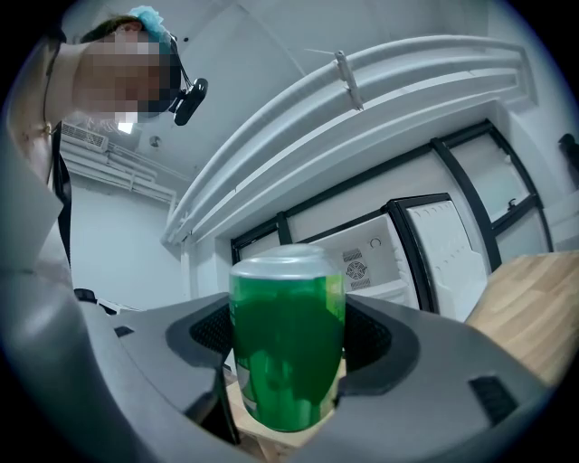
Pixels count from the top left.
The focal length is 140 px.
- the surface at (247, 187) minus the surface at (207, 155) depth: -68.2 cm
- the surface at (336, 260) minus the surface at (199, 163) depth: -145.1 cm
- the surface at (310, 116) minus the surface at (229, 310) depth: 68.3 cm
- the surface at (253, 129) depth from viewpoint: 76.5 cm
